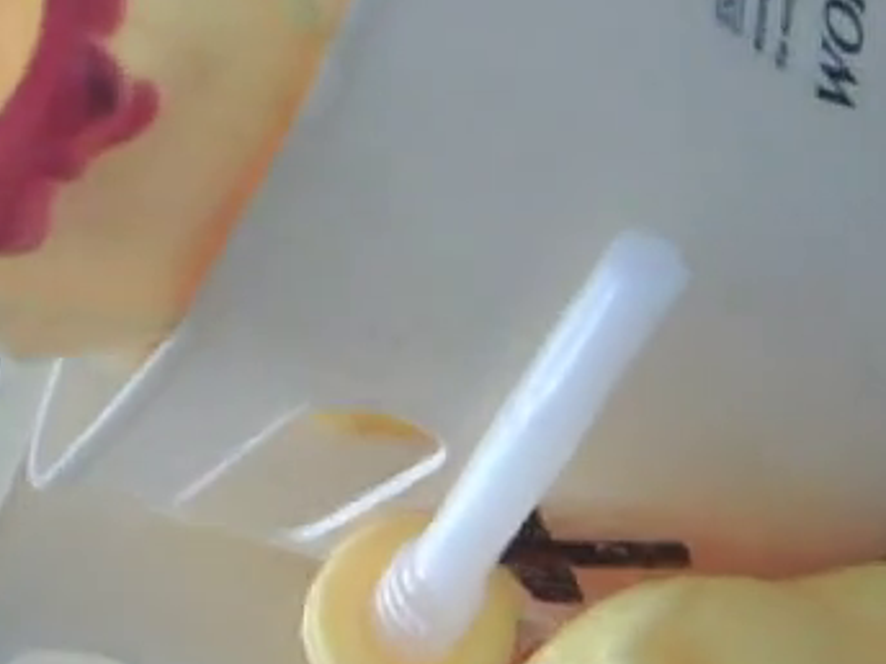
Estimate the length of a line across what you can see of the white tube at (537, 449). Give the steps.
True size: about 1.3 cm
Edges: (494, 422), (562, 465)
Apparent size = sqrt((562 - 494)^2 + (465 - 422)^2) = 80 px
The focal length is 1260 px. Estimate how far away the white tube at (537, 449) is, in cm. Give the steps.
Depth = focal length * true size / apparent size = 1260 * 1.3 / 80 = 20.5 cm
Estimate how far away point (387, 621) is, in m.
0.223
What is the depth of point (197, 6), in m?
0.154
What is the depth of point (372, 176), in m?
0.169
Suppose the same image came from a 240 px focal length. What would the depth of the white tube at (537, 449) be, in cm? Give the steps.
Depth = focal length * true size / apparent size = 240 * 1.3 / 80 = 3.9 cm
